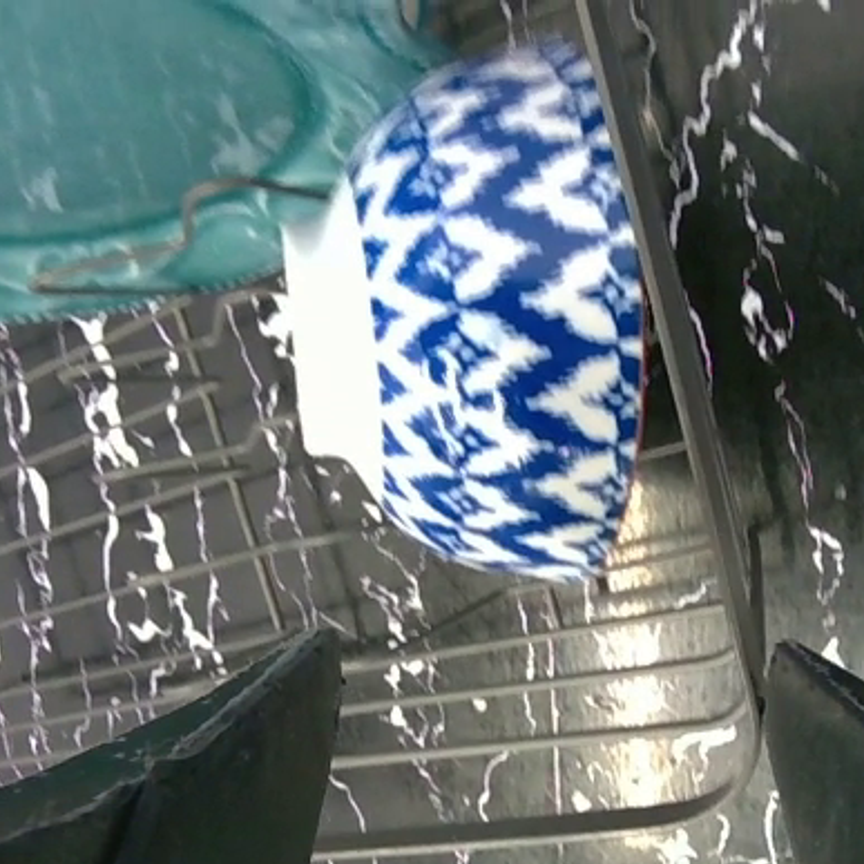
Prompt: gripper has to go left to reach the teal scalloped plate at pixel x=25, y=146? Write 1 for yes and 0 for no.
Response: 1

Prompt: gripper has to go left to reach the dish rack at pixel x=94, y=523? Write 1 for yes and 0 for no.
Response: 1

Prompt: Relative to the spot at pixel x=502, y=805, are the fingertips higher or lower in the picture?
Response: higher

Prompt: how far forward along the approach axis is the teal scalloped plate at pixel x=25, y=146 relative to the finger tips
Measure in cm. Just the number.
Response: 11.3

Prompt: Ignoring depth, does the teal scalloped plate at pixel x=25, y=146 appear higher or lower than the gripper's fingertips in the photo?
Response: higher

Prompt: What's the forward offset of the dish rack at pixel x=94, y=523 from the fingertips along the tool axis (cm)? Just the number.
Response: 16.7

